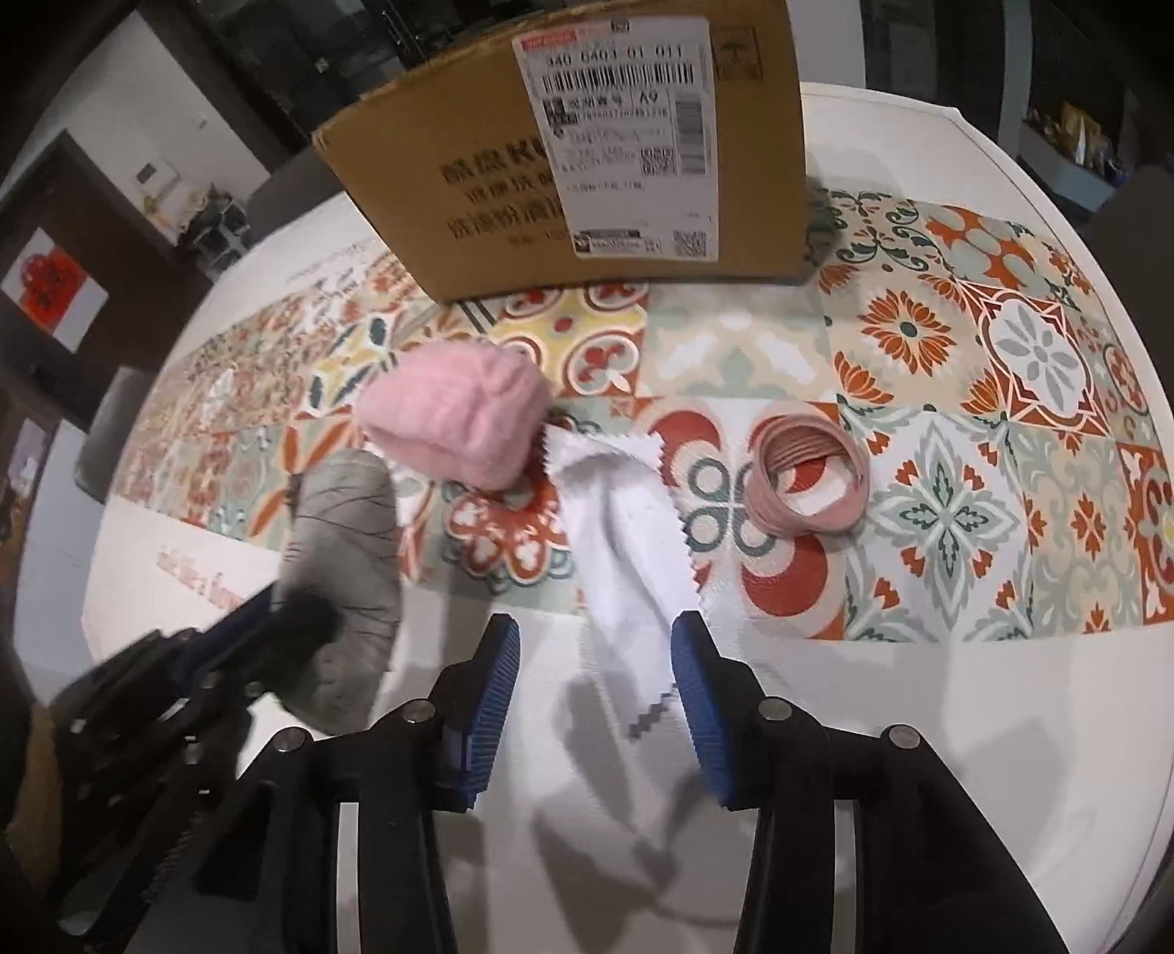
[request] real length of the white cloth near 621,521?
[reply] approx. 4.1 inches
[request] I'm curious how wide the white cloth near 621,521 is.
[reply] approx. 1.6 inches
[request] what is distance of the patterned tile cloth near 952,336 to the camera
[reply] approx. 6.3 inches
